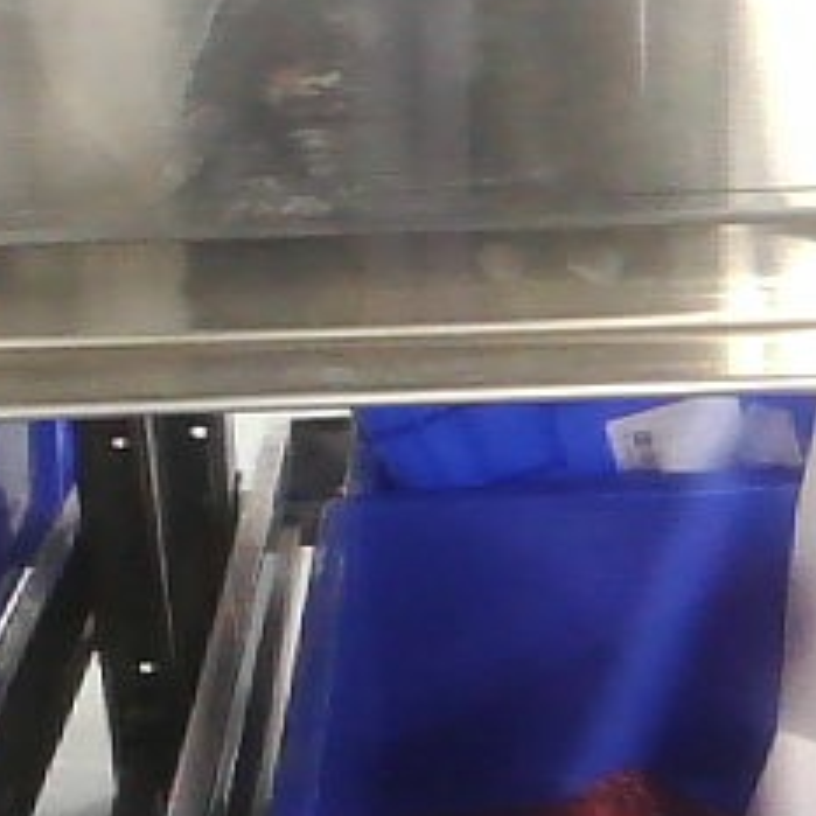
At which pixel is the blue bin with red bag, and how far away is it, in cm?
(450, 642), 90.7 cm
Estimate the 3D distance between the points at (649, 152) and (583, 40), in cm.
2.1
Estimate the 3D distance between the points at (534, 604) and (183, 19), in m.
0.68
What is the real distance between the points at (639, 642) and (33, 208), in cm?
68.9
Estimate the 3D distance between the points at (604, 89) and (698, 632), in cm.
67.8
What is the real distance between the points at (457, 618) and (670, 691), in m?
0.12
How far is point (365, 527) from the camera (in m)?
0.89
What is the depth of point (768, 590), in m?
0.89
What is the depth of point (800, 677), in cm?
90.3
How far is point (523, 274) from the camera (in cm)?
31.5
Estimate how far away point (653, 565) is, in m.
0.90
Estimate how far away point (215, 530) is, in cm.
125.9
